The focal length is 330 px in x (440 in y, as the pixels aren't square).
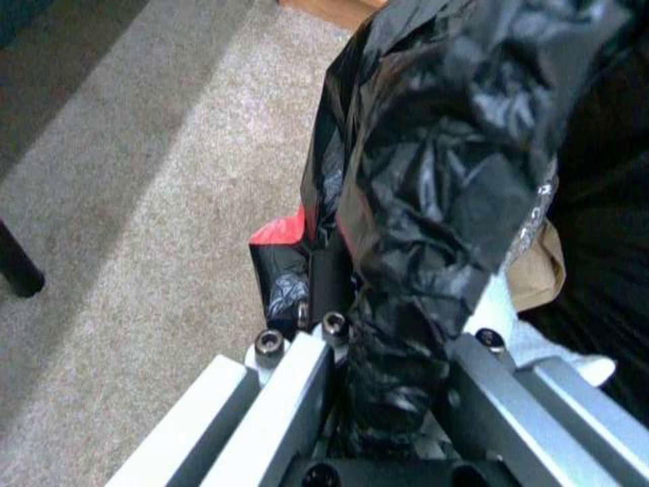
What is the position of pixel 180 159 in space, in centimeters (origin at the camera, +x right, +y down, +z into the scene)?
(-21.3, -9.3, 48.9)

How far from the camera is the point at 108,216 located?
1.403 ft

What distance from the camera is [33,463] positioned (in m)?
0.307

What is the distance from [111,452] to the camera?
32.2cm

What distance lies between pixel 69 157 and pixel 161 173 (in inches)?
4.77

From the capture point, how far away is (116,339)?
367 millimetres

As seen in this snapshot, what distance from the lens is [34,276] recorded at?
1.183 ft

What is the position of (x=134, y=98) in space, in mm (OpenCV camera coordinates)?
(-301, -172, 520)

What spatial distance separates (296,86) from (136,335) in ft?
1.348

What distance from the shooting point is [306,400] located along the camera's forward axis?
75mm

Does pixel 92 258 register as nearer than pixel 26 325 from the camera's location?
No

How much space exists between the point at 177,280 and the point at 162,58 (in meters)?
0.332

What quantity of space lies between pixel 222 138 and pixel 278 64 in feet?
0.602

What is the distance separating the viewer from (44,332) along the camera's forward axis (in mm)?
354

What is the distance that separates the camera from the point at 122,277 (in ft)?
1.304

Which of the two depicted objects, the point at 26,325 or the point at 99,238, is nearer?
the point at 26,325

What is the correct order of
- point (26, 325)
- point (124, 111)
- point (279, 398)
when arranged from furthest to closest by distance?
point (124, 111)
point (26, 325)
point (279, 398)

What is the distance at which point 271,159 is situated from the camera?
523mm

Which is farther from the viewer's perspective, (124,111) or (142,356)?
(124,111)

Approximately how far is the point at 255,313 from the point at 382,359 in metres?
0.355

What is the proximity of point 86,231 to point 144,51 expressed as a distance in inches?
11.18

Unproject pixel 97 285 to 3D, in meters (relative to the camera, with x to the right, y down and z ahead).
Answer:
(-0.267, 0.038, 0.388)

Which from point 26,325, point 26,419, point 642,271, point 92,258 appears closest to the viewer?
point 642,271
